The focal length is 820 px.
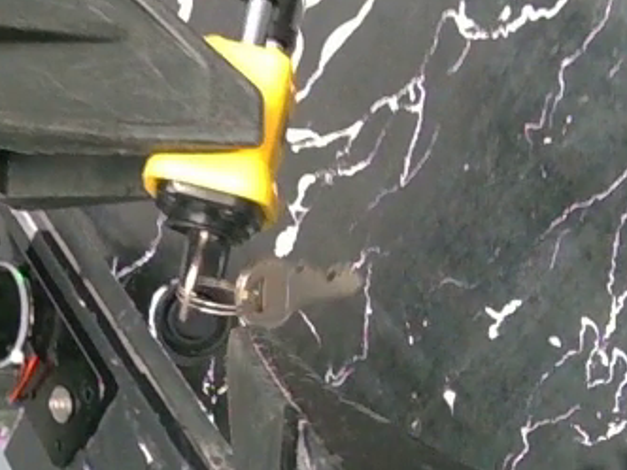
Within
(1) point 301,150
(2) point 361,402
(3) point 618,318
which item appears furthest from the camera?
(1) point 301,150

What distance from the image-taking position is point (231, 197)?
0.174 metres

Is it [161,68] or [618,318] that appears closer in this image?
[161,68]

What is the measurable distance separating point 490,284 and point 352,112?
0.299 ft

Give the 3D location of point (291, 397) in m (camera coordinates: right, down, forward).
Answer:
(-0.003, 0.020, 0.102)

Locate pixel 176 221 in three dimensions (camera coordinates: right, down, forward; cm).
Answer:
(-3.1, -0.3, 18.4)

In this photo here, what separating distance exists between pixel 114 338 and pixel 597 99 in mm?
266

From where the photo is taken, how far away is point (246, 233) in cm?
18.7

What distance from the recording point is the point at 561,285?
0.930 feet

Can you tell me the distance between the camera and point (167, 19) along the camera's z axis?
172 millimetres

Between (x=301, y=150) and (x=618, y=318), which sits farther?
(x=301, y=150)

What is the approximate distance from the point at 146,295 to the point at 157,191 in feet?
0.811

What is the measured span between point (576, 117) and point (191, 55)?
15.7 centimetres

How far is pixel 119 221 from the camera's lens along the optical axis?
436mm

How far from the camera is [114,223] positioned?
439 millimetres

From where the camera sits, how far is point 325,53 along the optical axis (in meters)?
0.353

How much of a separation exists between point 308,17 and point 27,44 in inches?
8.19

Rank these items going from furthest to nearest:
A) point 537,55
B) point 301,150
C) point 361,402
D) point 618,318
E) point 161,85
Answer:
point 301,150 > point 361,402 > point 537,55 > point 618,318 > point 161,85

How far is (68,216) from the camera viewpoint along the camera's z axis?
468mm

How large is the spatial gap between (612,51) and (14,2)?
19.1 cm

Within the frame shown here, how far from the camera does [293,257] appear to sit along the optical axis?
1.167 feet

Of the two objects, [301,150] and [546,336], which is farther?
[301,150]

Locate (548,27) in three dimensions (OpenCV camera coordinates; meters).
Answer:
(0.076, -0.069, 0.294)
